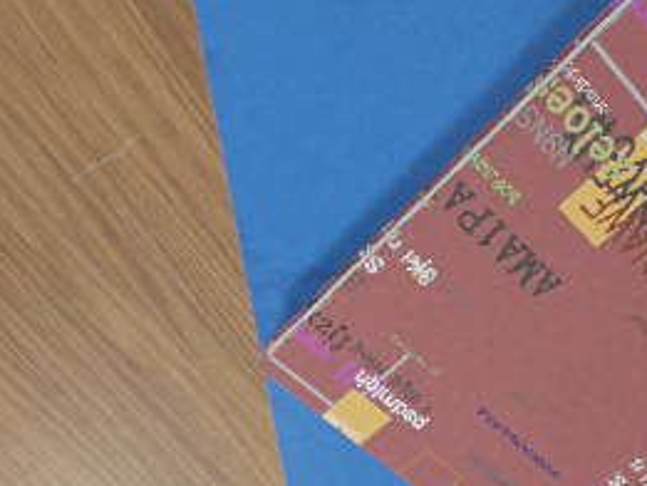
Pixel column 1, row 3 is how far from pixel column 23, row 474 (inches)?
5.4
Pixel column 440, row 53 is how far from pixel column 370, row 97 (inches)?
0.7
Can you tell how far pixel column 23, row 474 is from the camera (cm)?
18.1
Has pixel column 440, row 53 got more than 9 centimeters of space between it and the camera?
yes
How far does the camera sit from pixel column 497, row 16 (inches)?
5.8
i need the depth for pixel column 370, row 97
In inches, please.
5.9
